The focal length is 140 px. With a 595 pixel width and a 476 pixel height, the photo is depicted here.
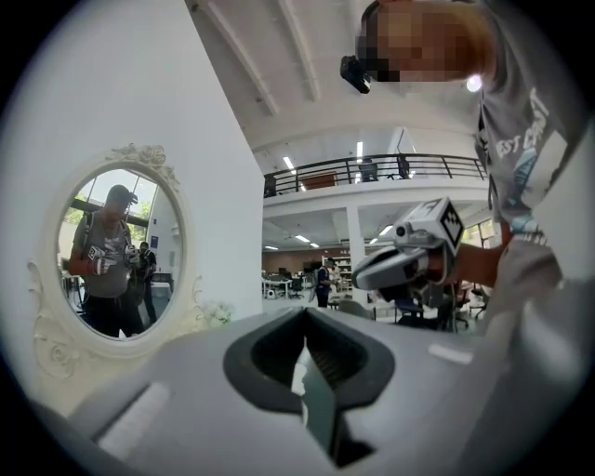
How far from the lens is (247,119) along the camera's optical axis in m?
3.646

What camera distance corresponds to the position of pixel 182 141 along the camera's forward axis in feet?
1.424

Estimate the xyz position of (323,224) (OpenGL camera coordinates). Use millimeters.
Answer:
(651, 367, -3903)

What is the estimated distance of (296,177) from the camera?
3.199m

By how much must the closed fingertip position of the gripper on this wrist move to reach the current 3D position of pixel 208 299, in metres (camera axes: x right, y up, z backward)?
(-0.432, -0.237, -0.445)

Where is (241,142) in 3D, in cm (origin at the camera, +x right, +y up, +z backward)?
(-44.4, 71.9, -89.8)

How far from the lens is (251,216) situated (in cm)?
102.3

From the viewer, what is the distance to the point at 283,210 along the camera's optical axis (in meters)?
3.138

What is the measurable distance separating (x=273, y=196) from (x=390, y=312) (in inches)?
151.35

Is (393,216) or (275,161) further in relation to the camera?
(275,161)

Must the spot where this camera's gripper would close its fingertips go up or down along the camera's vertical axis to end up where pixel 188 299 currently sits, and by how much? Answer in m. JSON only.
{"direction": "down", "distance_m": 0.200}

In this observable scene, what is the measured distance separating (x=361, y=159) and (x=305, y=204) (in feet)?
5.960

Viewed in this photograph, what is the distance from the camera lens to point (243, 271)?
862 millimetres

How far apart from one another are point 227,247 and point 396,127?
5250 mm

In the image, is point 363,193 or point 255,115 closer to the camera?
point 363,193

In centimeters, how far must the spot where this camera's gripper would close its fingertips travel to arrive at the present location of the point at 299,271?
563.3

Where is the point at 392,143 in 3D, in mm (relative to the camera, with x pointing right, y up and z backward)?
(3053, 3097, -3607)

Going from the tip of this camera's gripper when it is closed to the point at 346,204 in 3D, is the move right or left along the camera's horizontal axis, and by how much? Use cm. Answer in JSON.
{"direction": "right", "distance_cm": 91.4}

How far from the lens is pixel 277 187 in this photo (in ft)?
11.636

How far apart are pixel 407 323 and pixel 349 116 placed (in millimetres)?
4738

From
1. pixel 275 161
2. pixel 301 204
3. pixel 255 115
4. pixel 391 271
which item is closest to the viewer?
pixel 391 271

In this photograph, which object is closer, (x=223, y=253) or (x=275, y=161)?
(x=223, y=253)

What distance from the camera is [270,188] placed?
3.473 meters

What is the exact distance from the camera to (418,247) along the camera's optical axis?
6.59 inches

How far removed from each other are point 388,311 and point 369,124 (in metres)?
4.883

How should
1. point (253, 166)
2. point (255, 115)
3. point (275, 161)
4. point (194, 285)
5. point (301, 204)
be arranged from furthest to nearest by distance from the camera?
point (275, 161) > point (255, 115) > point (301, 204) > point (253, 166) > point (194, 285)

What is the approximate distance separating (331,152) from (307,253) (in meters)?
3.976
